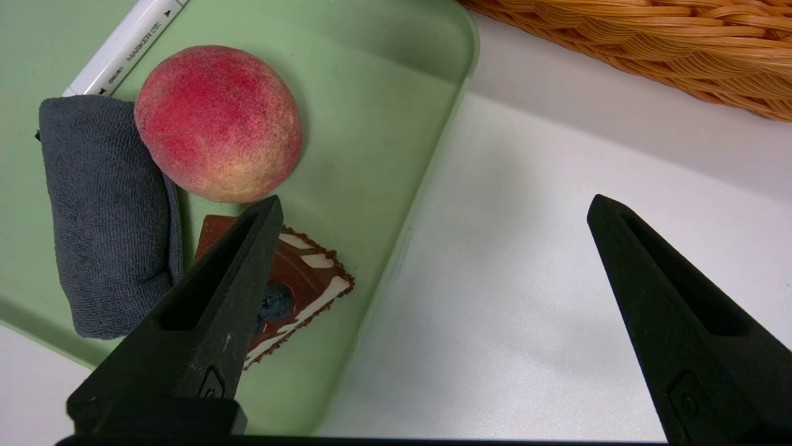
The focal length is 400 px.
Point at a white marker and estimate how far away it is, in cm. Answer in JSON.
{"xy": [141, 26], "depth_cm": 23.5}
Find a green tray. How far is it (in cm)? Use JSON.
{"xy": [372, 57], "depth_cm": 23.4}
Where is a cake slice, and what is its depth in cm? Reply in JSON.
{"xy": [312, 280], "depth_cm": 18.1}
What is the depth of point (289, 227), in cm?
22.4
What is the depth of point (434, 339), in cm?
21.8
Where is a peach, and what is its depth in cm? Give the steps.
Location: (215, 106)
Edges: (163, 171), (277, 74)
Size in the image = sqrt((277 - 163)^2 + (171 - 74)^2) = 150 px
True size ≈ 6.8 cm
Distance = focal length * true size / size in the image = 400 * 6.8 / 150 = 18.1 cm
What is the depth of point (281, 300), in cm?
17.5
